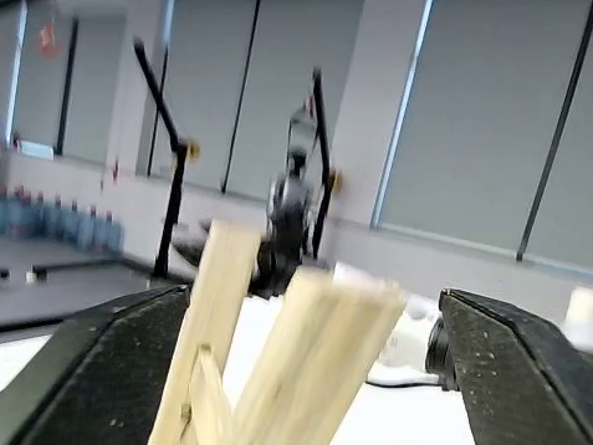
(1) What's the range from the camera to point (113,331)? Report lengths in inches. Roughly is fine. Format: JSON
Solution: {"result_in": 3}
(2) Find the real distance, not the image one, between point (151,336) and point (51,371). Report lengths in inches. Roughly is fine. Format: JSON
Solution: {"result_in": 1}
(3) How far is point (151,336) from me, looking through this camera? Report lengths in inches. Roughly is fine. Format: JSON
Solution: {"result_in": 3}
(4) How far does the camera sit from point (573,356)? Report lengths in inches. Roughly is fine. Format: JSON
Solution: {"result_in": 2}
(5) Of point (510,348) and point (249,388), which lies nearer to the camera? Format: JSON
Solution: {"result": "point (510,348)"}
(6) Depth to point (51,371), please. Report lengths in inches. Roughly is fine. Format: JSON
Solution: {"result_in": 2}
